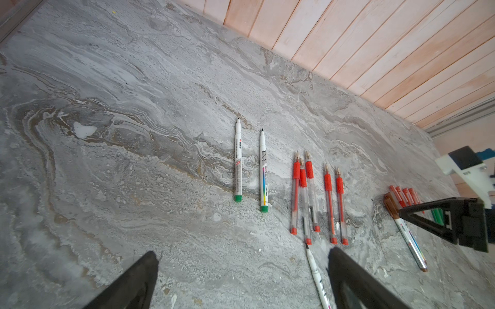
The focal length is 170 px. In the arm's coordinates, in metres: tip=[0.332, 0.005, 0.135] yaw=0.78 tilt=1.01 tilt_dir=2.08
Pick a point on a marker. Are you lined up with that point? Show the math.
Marker: pixel (238, 172)
Going straight down, the gripper lands at: (197, 259)
Gap right in the picture ~ 0.043 m
Gap up in the picture ~ 0.102 m
Picture right, in the arm's axes = (cos(yaw), sin(yaw)) = (cos(0.78), sin(0.78)) = (0.711, 0.703)
Picture up, in the arm's axes = (-sin(yaw), cos(yaw)) = (-0.703, 0.711)
Move = gap right * picture right + gap up * picture up = 0.043 * (0.711, 0.703) + 0.102 * (-0.703, 0.711) = (-0.041, 0.103) m
New position = tip + move = (0.332, 0.005) + (-0.041, 0.103) = (0.291, 0.108) m
Distance to move = sqrt((-0.041)**2 + 0.103**2) = 0.111 m
Lined up (within 0.02 m)? 0.111 >= 0.02, so no
